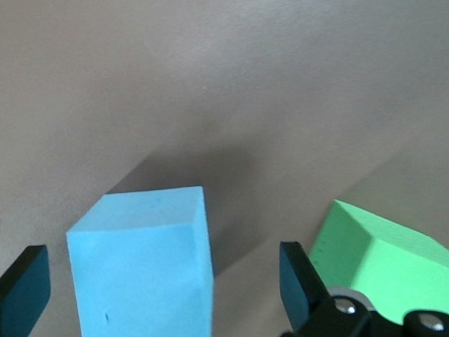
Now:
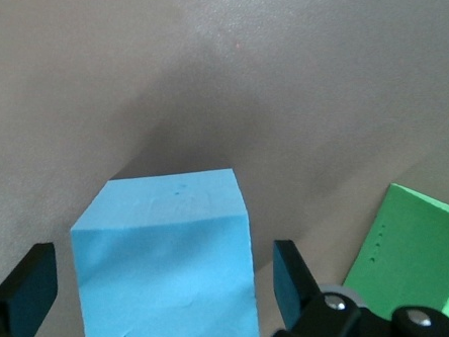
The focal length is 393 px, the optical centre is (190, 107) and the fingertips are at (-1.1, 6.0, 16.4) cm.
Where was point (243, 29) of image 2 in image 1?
[209, 74]
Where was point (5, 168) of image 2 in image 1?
[26, 184]
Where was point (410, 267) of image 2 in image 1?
[334, 268]
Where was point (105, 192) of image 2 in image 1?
[99, 204]
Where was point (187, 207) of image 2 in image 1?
[154, 218]
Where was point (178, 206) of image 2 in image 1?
[149, 217]
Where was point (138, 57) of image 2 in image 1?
[127, 97]
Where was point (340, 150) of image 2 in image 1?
[291, 172]
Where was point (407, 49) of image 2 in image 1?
[343, 89]
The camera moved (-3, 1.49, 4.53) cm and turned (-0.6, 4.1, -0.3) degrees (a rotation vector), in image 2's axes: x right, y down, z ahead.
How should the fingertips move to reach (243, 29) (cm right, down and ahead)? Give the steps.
Same point in image 1: (209, 74)
Lens distortion: small
Corrected for the turn = (209, 74) rotated by (0.6, -4.1, 0.3) degrees = (181, 70)
Disparity in x = 181 - 243 = -62 px
Pixels from centre = 181 - 190 = -9 px
Depth = (focal length * move right - pixels from centre * move ahead) / disparity = (393 * (-3) - (-9) * 4.53) / (-62) = (-1179 - (-40.77)) / (-62) = -1138.23 / (-62) = 18.4 cm
Right of the camera = (x - centre x) * depth / focal length = (243 - 190) * 18.4 / 393 = 2.5 cm
Down from the camera = (y - centre y) * depth / focal length = (29 - 107) * 18.4 / 393 = -3.7 cm
From the fingertips = (right, down, depth) - fingertips = (2.5, -3.7, 18.4) - (-1.1, 6.0, 16.4) = (3.6, -9.7, 2.0) cm
Would the fingertips close on that exact spot? no
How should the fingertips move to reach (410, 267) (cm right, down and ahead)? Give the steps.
Same point in image 1: (334, 268)
Lens distortion: small
Corrected for the turn = (334, 268) rotated by (0.6, -4.1, 0.3) degrees = (302, 260)
Disparity in x = 302 - 410 = -108 px
Pixels from centre = 302 - 190 = 112 px
Depth = (focal length * move right - pixels from centre * move ahead) / disparity = (393 * (-3) - 112 * 4.53) / (-108) = (-1179 - 507.36) / (-108) = -1686.36 / (-108) = 15.6 cm
Right of the camera = (x - centre x) * depth / focal length = (410 - 190) * 15.6 / 393 = 8.7 cm
Down from the camera = (y - centre y) * depth / focal length = (267 - 107) * 15.6 / 393 = 6.4 cm
From the fingertips = (right, down, depth) - fingertips = (8.7, 6.4, 15.6) - (-1.1, 6.0, 16.4) = (9.8, 0.4, -0.8) cm
Would the fingertips close on that exact spot? no
